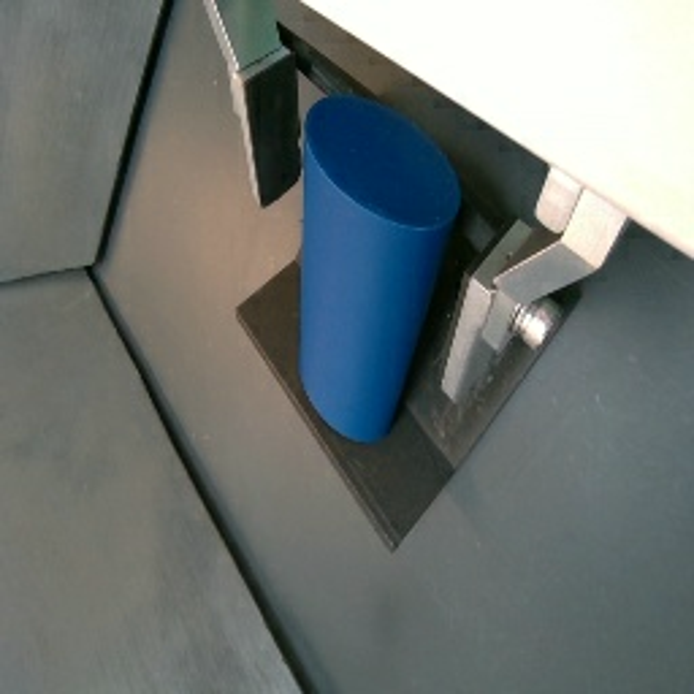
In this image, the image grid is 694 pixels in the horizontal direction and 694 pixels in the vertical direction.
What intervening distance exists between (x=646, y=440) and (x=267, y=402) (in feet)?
0.637

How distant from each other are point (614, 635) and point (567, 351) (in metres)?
0.088

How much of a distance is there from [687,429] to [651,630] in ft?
0.200

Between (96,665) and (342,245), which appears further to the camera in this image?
(96,665)

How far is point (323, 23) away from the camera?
222 millimetres

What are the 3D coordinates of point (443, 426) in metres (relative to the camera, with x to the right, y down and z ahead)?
(0.048, 0.028, 0.196)

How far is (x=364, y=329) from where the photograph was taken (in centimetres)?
14.3

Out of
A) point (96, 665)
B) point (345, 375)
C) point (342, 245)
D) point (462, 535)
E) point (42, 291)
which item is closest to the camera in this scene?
point (342, 245)

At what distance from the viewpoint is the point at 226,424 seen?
289mm

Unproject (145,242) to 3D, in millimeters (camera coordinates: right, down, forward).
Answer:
(-150, -60, 324)

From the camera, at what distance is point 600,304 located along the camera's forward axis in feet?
0.538

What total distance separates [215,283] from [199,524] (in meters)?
0.124

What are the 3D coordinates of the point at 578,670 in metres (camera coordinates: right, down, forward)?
(0.102, 0.103, 0.178)

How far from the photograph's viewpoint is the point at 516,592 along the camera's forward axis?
18.9cm

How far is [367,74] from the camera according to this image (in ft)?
0.693

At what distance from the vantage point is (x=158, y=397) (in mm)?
330

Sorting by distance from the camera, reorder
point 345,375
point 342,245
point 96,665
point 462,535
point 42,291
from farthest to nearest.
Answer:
point 42,291, point 96,665, point 462,535, point 345,375, point 342,245

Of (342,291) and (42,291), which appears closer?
(342,291)

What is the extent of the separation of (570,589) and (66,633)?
0.292 m

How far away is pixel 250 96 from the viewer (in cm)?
13.7

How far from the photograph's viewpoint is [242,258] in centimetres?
26.8

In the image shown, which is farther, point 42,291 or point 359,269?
point 42,291

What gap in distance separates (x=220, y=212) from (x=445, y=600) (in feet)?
0.711
